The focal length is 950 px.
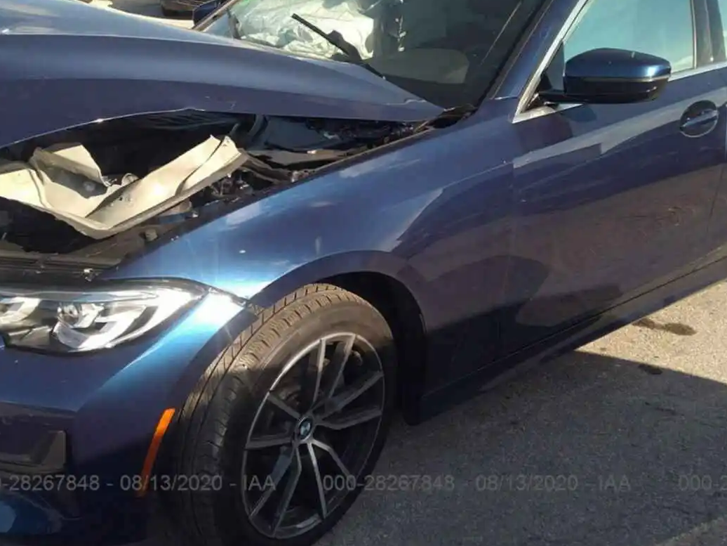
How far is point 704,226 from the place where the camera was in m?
3.97

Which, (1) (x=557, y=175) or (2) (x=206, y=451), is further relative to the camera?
(1) (x=557, y=175)

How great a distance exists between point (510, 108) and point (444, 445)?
123cm

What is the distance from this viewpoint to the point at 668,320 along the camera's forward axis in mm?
4682

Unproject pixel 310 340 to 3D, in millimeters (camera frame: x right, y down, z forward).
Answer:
(-145, 182, 2594)

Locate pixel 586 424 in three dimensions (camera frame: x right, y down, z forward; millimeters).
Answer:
(841, 569, 3694)

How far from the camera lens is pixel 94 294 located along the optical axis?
7.46 ft

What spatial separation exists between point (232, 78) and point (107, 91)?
0.37 m

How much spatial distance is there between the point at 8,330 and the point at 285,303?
27.9 inches

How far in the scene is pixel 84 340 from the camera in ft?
7.43

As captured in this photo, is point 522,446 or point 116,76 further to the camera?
point 522,446

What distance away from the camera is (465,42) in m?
3.34

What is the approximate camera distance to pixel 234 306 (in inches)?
94.6

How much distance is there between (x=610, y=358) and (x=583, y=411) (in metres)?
0.53

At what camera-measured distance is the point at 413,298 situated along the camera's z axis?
9.34ft

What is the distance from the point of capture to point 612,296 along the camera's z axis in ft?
12.0

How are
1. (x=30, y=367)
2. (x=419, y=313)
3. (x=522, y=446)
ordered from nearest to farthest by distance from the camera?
1. (x=30, y=367)
2. (x=419, y=313)
3. (x=522, y=446)

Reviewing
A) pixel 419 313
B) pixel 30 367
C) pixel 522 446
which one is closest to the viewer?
pixel 30 367

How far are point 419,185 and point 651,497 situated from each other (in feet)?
4.45

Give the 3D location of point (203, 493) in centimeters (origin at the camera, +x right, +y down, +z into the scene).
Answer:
(-41, 57, 246)

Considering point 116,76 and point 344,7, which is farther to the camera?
point 344,7

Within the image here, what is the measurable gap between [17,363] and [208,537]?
2.32 feet

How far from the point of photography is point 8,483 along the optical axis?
2.33 meters
